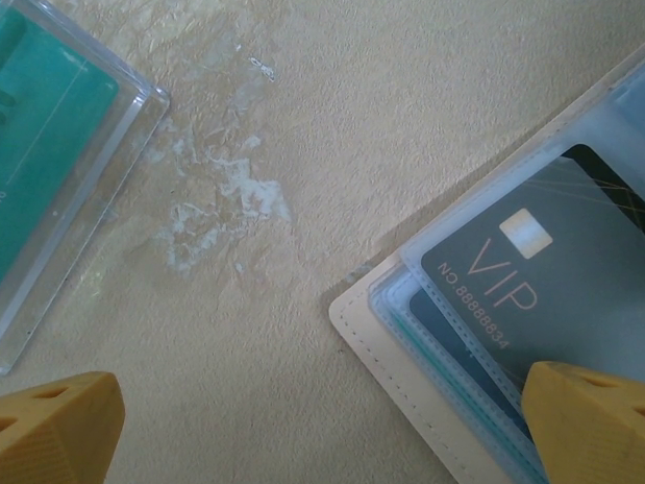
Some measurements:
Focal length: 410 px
Find the distance between the teal card at 41,124 and the surface at 513,275. (in m) Format: JSON
Answer:
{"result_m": 0.140}
What's the camera's distance to the surface at 337,191 (m)? Format: JSON
Answer:
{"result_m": 0.122}
how far apart the surface at 190,173 and the surface at 176,200
(in m) Format: JSON
Answer:
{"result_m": 0.010}
